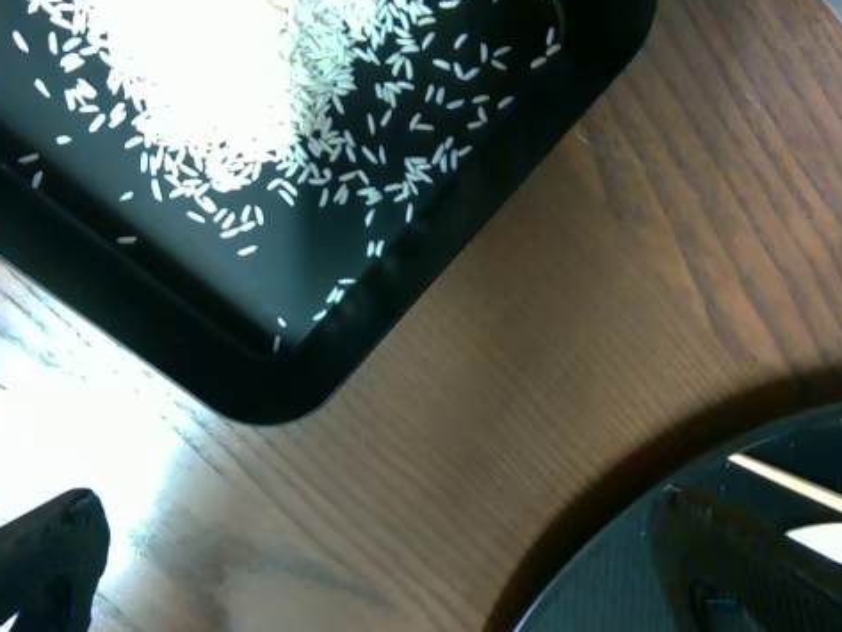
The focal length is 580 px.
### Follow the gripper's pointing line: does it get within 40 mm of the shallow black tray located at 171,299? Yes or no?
no

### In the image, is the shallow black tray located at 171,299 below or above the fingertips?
above

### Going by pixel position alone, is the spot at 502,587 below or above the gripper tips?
below

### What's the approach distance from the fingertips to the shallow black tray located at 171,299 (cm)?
11.2

